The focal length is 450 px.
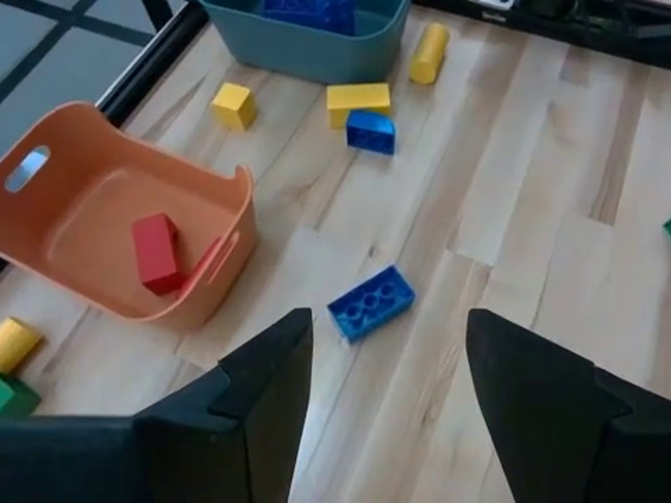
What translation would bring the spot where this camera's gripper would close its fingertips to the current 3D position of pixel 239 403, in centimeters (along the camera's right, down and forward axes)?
(-2.7, 0.1, -4.5)

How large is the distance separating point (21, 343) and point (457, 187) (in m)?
0.394

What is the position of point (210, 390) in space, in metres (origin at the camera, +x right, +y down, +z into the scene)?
(-0.018, 0.021, 0.067)

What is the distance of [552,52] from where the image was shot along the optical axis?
0.494m

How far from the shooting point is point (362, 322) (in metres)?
0.362

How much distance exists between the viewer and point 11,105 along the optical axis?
1686 millimetres

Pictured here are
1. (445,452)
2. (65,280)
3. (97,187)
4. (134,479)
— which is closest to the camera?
(134,479)

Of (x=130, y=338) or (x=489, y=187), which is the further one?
(x=489, y=187)

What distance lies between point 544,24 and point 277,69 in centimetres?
30.0

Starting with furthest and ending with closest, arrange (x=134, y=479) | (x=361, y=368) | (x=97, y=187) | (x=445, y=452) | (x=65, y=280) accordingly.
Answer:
(x=97, y=187)
(x=65, y=280)
(x=361, y=368)
(x=445, y=452)
(x=134, y=479)

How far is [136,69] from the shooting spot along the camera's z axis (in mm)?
494

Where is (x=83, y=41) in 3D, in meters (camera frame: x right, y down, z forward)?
(-1.000, -0.835, 1.817)

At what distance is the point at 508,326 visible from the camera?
9.4 centimetres

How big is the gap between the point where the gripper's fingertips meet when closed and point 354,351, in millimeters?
263

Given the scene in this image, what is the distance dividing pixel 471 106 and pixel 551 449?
45.0 cm

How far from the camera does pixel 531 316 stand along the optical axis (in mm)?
367

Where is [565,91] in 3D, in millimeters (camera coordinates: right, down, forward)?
(243, -169, 469)

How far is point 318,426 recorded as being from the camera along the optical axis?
1.121 feet

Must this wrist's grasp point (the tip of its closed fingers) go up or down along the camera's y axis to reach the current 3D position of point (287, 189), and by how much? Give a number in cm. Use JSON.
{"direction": "up", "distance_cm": 8.0}

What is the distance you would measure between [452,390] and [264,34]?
1.224ft

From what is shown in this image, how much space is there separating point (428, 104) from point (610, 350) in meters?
0.289

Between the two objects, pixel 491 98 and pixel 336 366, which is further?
pixel 491 98

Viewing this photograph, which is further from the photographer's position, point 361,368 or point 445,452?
point 361,368

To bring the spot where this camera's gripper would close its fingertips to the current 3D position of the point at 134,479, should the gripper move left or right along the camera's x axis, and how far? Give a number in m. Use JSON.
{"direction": "left", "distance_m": 0.030}

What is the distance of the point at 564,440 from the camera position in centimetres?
6.6

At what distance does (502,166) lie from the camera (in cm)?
43.2

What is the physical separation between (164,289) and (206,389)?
34.2 centimetres
